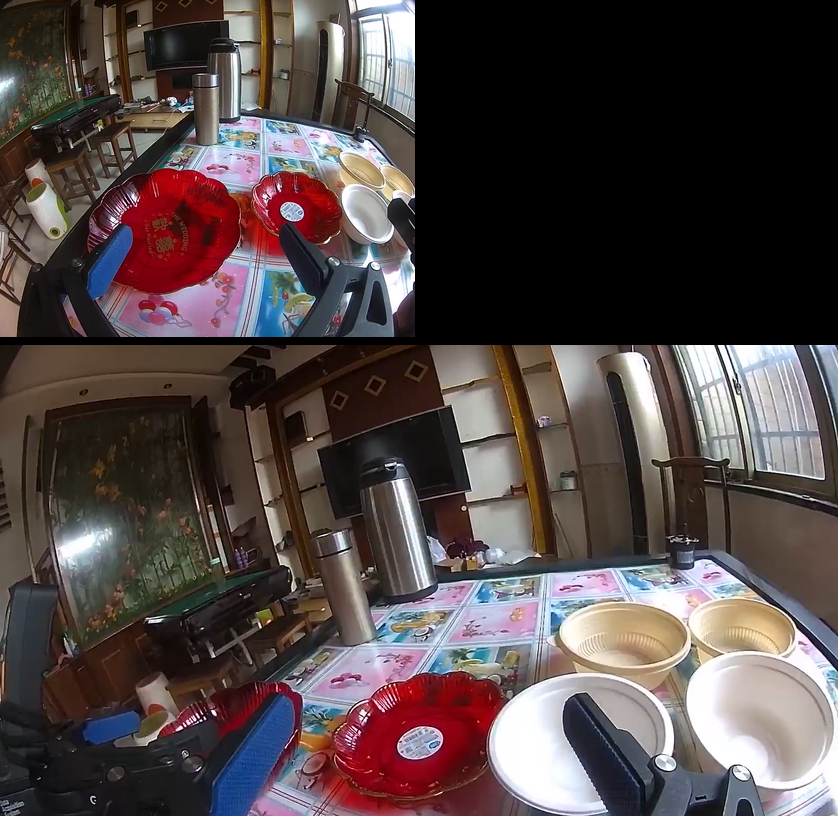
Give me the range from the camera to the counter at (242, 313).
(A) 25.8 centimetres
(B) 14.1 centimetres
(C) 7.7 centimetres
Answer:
B
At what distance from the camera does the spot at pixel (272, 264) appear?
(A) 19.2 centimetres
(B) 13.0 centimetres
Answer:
A
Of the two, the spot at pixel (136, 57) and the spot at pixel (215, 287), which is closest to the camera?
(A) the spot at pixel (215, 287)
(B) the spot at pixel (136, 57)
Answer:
A
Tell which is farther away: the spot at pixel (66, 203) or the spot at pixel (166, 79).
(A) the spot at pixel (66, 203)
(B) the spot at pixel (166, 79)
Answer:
B
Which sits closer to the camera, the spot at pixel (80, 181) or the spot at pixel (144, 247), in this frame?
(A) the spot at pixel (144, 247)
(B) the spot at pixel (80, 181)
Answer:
A
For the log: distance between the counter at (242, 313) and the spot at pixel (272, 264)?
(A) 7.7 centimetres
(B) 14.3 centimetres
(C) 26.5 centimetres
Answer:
A
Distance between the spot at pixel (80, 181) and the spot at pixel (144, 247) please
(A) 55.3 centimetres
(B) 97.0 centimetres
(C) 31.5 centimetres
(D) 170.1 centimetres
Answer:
D
